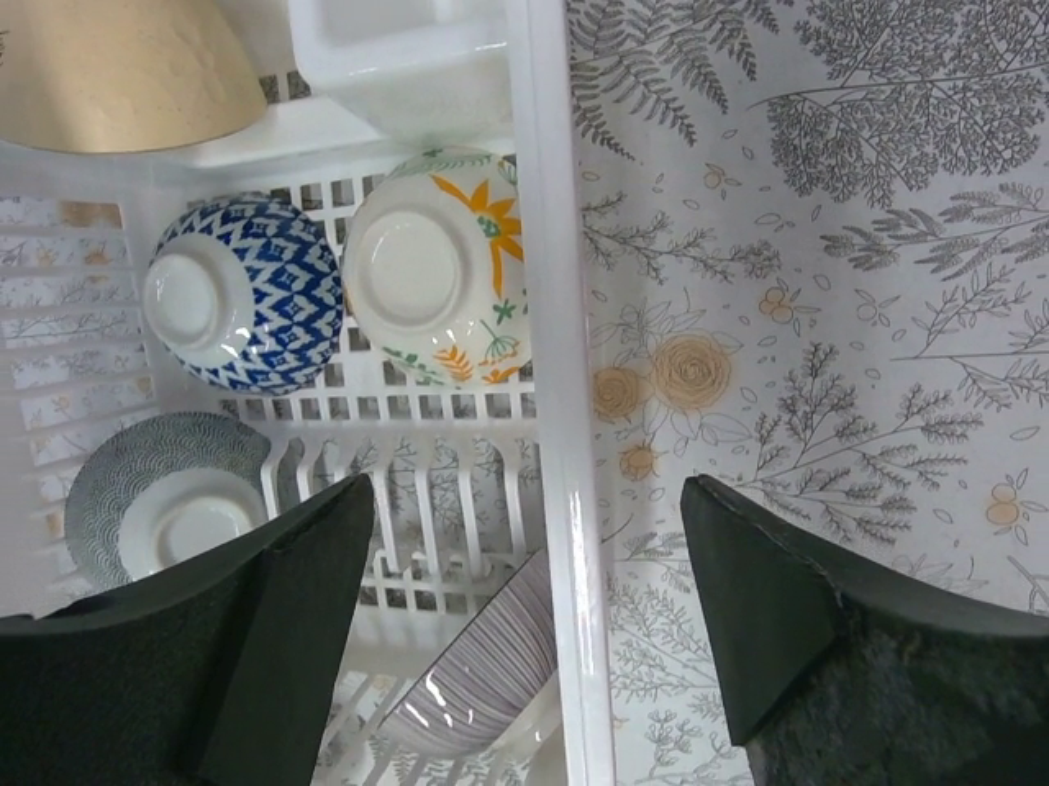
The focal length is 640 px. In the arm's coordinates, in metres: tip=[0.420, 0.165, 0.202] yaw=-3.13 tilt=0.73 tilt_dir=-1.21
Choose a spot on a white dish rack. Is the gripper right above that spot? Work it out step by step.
White dish rack: pixel (82, 269)
Spot straight below the gripper: (576, 431)
Gap right in the picture ≈ -0.298 m
Gap up in the picture ≈ 0.052 m
Picture right, in the arm's axes = (cos(yaw), sin(yaw)) = (cos(-3.13), sin(-3.13)) = (-1.000, -0.012)
Picture up, in the arm's axes = (-sin(yaw), cos(yaw)) = (0.012, -1.000)
Move = gap right · picture right + gap up · picture up = -0.298 · (-1.000, -0.012) + 0.052 · (0.012, -1.000) = (0.299, -0.048) m
New position = tip + move = (0.420, 0.165) + (0.299, -0.048) = (0.719, 0.117) m
Distance to move = √(0.299² + (-0.048)²) = 0.303 m
Lined up (within 0.02 m)? 0.303 ≥ 0.02, so no
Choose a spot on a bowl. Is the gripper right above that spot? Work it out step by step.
Bowl: pixel (435, 257)
Spot straight below the gripper: (576, 431)
Gap right in the picture ≈ -0.083 m
Gap up in the picture ≈ 0.054 m
Picture right, in the arm's axes = (cos(yaw), sin(yaw)) = (cos(-3.13), sin(-3.13)) = (-1.000, -0.012)
Picture up, in the arm's axes = (-sin(yaw), cos(yaw)) = (0.012, -1.000)
Move = gap right · picture right + gap up · picture up = -0.083 · (-1.000, -0.012) + 0.054 · (0.012, -1.000) = (0.084, -0.053) m
New position = tip + move = (0.420, 0.165) + (0.084, -0.053) = (0.504, 0.112) m
Distance to move = √(0.084² + (-0.053)²) = 0.099 m
Lined up (within 0.02 m)? 0.099 ≥ 0.02, so no
